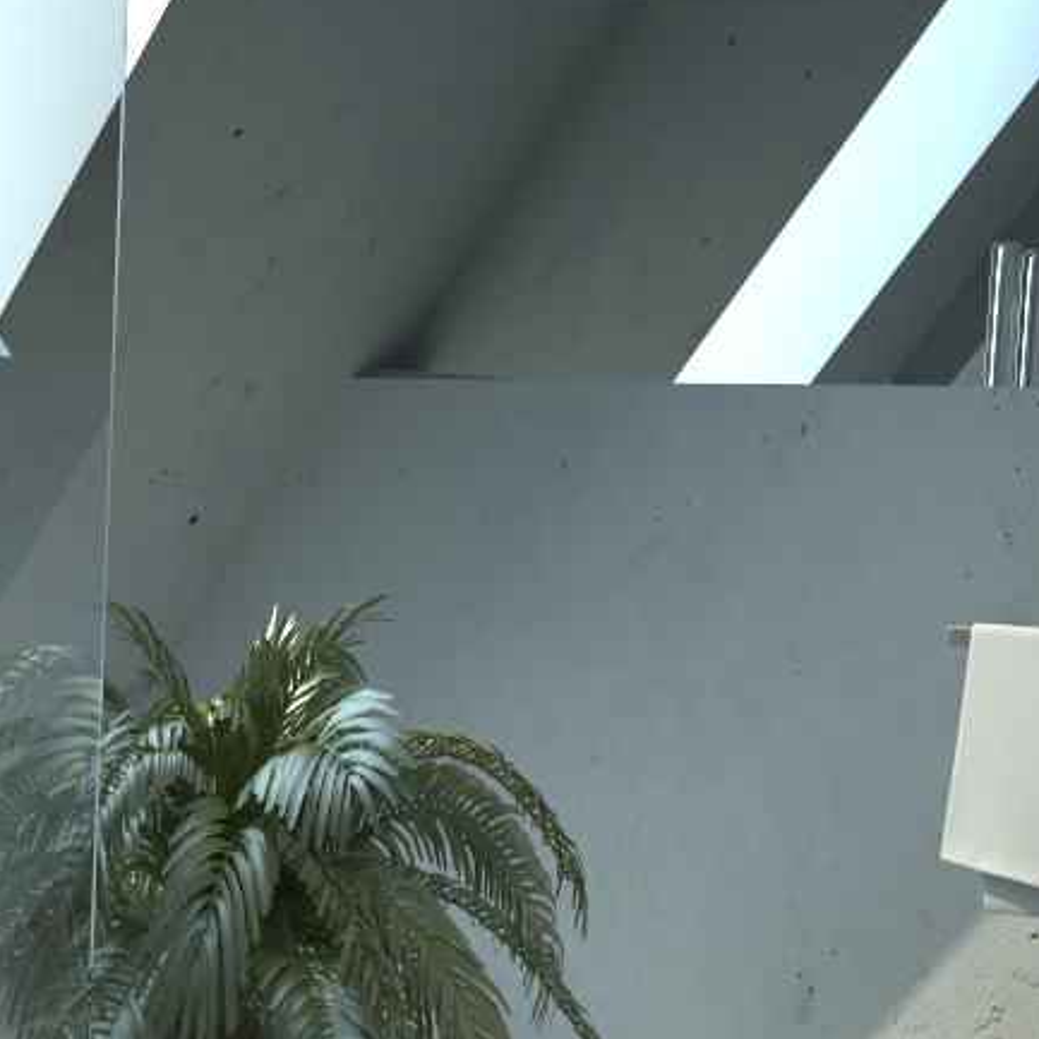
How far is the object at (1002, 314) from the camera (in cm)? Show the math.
Endpoints: (1007, 241), (999, 388)
True span ≈ 23.0 cm
Apparent span = √((1007 − 999)² + (388 − 241)²) = 147 px
Focal length ≈ 2130 px
Distance from the camera = focal length × true span ÷ apparent span = 2130 × 23.0 ÷ 147 = 333.3 cm
